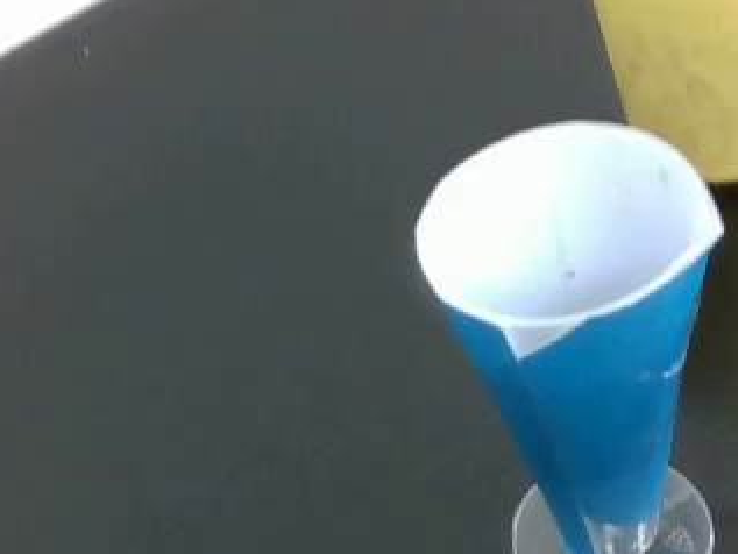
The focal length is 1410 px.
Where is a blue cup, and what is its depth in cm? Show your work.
Location: (564, 243)
Endpoints: (489, 389), (702, 280)
Apparent span = sqrt((702 - 489)^2 + (389 - 280)^2) = 239 px
Real span ≈ 5.1 cm
Distance = focal length * real span / apparent span = 1410 * 5.1 / 239 = 30.1 cm
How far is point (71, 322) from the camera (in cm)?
49.2
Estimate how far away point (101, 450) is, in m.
0.45
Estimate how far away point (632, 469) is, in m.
0.33
